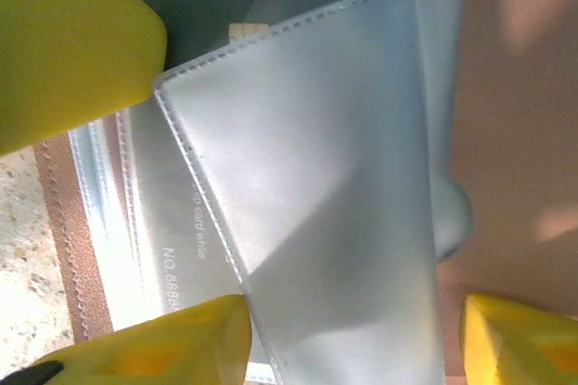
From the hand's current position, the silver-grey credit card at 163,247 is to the left.
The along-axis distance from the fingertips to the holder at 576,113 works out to 13 mm.
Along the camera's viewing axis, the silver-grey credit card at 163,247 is 113 mm out.
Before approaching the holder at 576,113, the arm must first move 45 mm right and 43 mm up.
